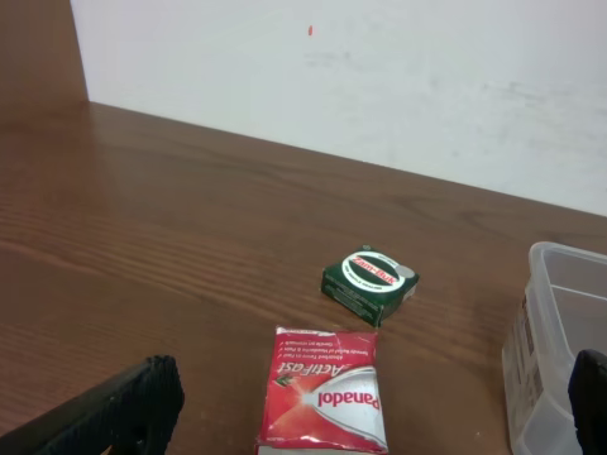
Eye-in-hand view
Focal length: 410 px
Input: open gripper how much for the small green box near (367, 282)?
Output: around 0.061 metres
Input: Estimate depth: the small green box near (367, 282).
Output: around 0.343 metres
